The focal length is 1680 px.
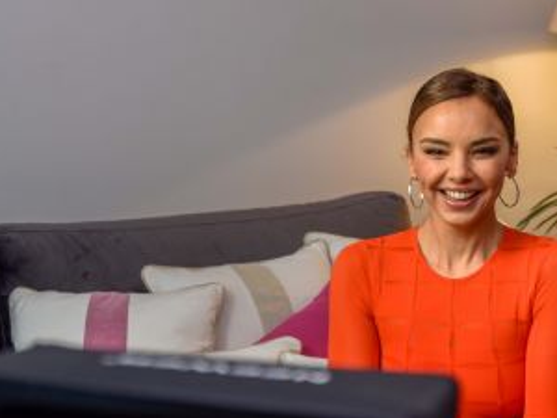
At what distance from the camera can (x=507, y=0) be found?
402 centimetres

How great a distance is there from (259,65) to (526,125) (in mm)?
820

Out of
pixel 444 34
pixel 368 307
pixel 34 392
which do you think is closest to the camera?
pixel 34 392

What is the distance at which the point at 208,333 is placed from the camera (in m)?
2.90

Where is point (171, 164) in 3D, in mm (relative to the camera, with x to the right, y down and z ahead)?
(-223, -93, 3500)

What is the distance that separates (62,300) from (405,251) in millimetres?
687

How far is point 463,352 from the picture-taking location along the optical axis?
2.43m

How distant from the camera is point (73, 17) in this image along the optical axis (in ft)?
11.0

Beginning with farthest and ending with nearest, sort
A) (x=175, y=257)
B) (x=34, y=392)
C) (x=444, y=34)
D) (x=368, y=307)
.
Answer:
(x=444, y=34) > (x=175, y=257) > (x=368, y=307) > (x=34, y=392)

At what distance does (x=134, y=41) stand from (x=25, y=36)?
25 centimetres

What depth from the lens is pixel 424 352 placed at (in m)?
2.44

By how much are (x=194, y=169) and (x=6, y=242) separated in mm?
626

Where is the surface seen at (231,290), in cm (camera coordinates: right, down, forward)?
(-9, 15, 301)

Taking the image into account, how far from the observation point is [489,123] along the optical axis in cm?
247

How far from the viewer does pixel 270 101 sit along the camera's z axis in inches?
143

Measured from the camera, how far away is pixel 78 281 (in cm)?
300

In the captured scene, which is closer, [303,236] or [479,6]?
[303,236]

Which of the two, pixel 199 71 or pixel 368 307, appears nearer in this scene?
pixel 368 307

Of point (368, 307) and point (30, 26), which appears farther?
point (30, 26)

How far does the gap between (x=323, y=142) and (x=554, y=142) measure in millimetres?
746

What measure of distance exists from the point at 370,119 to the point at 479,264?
1351 mm

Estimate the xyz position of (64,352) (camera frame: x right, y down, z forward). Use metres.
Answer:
(-0.10, 0.07, 0.81)

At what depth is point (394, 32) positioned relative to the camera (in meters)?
3.81
